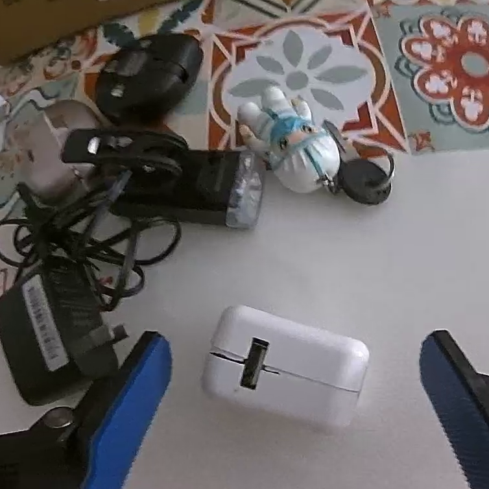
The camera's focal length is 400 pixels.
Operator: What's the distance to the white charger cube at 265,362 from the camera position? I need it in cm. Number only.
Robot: 10
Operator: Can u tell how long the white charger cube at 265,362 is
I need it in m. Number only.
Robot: 0.04
